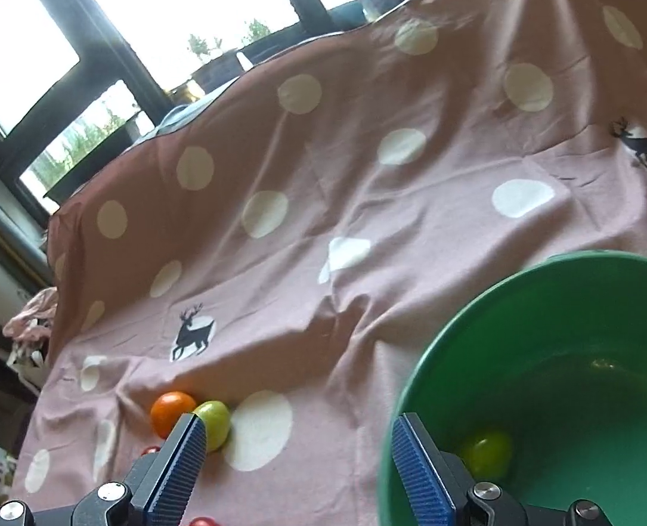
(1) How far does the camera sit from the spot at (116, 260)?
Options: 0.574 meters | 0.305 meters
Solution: 0.574 meters
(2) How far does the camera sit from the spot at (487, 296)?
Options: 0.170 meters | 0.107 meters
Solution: 0.170 meters
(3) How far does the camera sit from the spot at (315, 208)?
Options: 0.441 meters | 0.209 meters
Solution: 0.441 meters
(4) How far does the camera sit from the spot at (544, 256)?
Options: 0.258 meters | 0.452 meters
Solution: 0.258 meters
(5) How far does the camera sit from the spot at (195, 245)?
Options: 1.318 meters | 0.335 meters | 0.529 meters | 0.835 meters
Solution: 0.529 meters
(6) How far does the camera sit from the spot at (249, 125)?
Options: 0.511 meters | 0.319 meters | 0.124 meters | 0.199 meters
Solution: 0.511 meters
